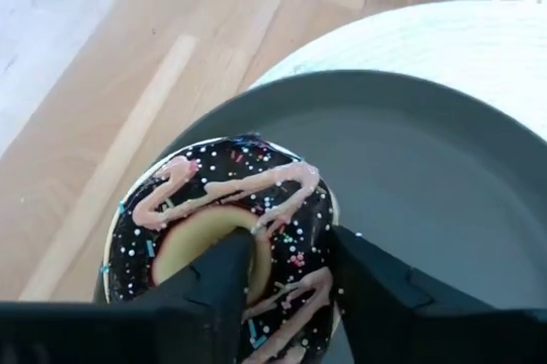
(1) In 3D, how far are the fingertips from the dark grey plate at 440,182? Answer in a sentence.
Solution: The dark grey plate at 440,182 sits 8.3 centimeters from the gripper's fingertips.
